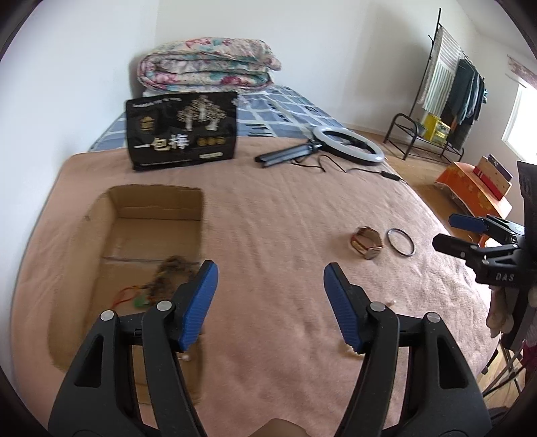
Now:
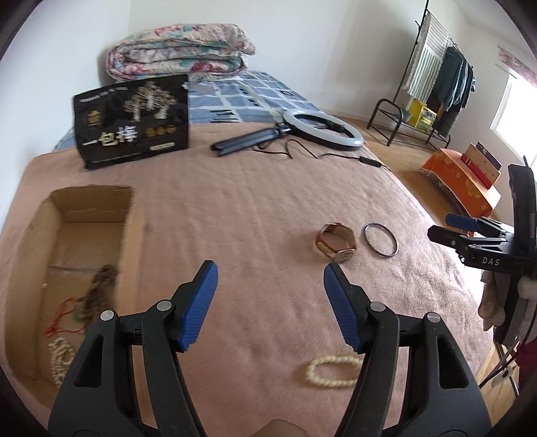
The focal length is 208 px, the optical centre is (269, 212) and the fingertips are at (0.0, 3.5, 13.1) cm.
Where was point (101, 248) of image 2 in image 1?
[163, 241]
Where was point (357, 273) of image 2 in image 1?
[384, 268]
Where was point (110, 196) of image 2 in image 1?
[174, 196]
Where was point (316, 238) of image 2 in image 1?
[350, 238]
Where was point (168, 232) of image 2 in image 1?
[227, 230]
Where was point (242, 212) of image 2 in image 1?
[289, 216]
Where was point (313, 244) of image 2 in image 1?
[348, 243]
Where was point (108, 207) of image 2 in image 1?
[170, 205]
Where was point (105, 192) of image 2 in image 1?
[170, 192]
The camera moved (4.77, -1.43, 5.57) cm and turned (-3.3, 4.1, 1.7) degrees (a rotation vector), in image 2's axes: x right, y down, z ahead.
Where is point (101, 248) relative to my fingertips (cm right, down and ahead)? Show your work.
Same point in image 1: (163, 241)
Lens distortion: too large to triangulate
Depth by eye: about 19.5 cm
Right of the camera: about -21.3 cm
Down from the camera: about 4.6 cm
Offset = (right, down, depth) - fingertips = (-21.3, 4.6, 19.5) - (0.0, 3.5, 13.1) = (-21.3, 1.1, 6.4) cm
Is that point where the fingertips would close? no
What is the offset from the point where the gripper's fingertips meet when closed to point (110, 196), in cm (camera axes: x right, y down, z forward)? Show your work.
Same point in image 1: (174, 196)
Lens distortion: too large to triangulate
Depth by eye: about 20.1 cm
Right of the camera: about -19.8 cm
Down from the camera: about -1.9 cm
Offset = (right, down, depth) - fingertips = (-19.8, -1.9, 20.1) - (0.0, 3.5, 13.1) = (-19.8, -5.4, 7.0) cm
Is that point where the fingertips would close? no
